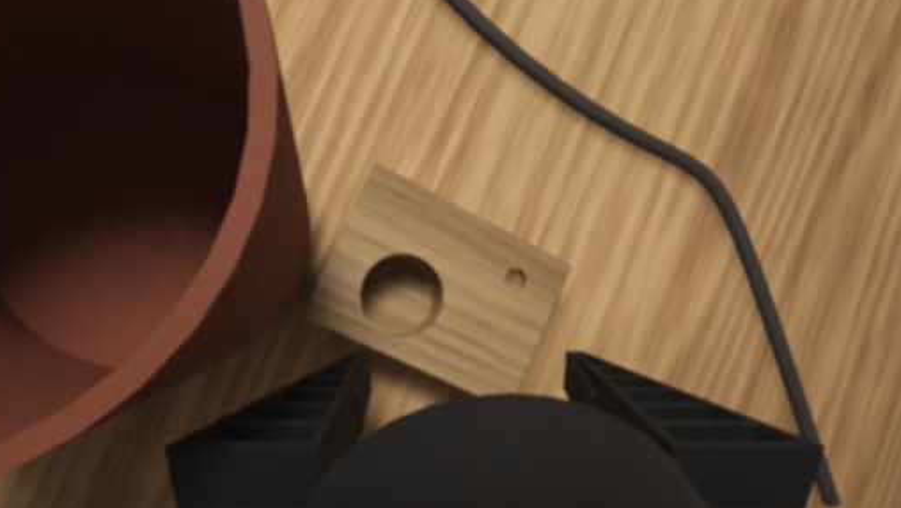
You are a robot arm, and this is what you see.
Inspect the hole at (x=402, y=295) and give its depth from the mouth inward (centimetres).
1.7cm.
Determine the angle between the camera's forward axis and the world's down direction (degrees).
14°.
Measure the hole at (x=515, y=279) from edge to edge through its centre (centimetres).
0.7cm.
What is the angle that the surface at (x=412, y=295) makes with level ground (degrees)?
0°.
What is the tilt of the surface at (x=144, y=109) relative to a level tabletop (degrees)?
0°.
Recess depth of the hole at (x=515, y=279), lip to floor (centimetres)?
0.3cm.
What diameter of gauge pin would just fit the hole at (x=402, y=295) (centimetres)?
2.4cm.
